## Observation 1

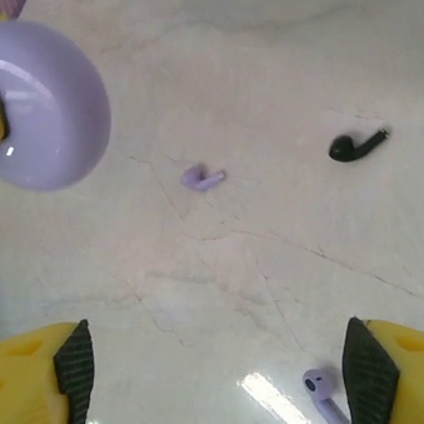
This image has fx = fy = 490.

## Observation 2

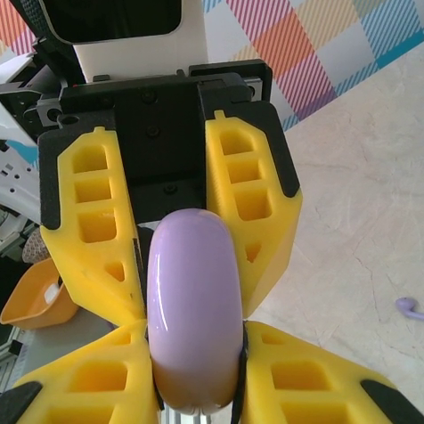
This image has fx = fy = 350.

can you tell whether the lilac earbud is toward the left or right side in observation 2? right
